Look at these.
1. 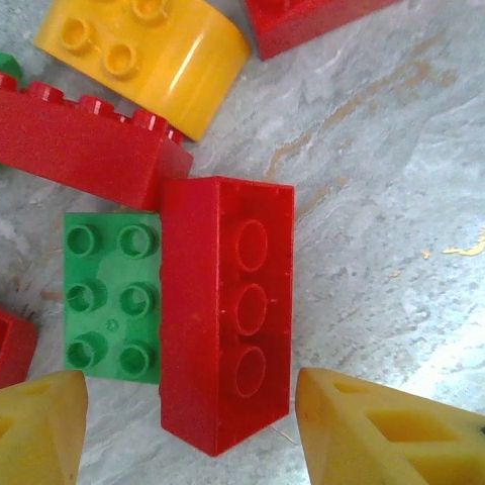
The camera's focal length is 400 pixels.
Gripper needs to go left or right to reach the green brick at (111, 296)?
Left
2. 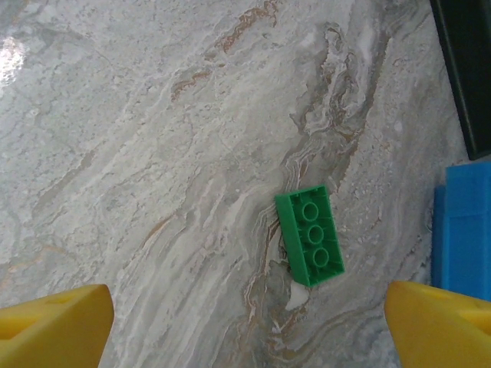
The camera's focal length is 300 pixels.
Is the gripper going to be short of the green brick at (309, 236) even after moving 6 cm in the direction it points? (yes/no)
Yes
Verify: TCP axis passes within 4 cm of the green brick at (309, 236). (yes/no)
No
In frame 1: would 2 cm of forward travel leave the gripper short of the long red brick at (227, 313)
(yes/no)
No
